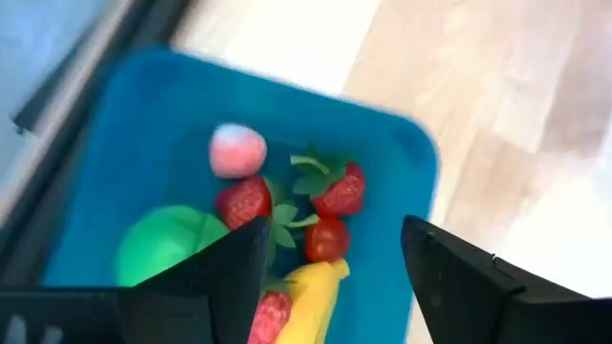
If paper is unrolled rightward across the image from beyond both, which of the banana at (311, 292) or the green pepper at (168, 243) vanishes under it first? Format: JSON

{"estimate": "the green pepper"}

Of the two ends of the x-interval covering the green pepper at (168, 243) and the banana at (311, 292), which, left or right, is set by the green pepper at (168, 243)? Format: JSON

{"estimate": "left"}

